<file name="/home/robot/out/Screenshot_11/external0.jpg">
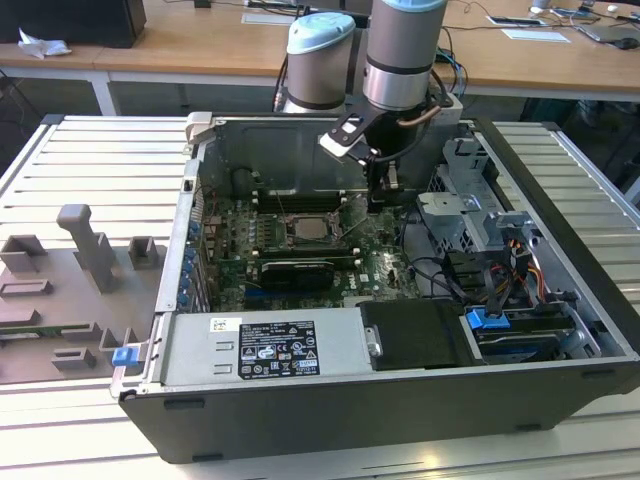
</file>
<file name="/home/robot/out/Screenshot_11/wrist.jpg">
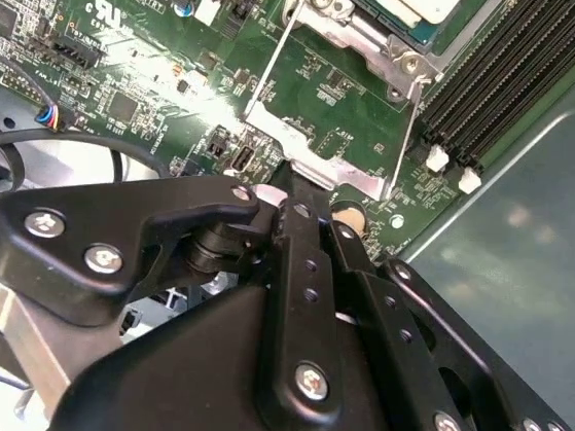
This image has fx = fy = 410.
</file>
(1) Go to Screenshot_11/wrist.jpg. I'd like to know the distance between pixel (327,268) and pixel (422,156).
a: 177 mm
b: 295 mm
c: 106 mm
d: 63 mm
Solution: c
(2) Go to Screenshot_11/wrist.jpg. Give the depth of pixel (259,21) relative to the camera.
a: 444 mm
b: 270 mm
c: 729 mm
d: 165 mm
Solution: d
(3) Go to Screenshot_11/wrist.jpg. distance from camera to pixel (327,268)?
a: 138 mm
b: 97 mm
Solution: b
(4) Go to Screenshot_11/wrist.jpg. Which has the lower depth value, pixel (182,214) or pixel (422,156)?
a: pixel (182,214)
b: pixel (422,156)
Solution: a
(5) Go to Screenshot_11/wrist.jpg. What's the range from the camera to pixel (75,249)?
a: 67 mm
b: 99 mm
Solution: a
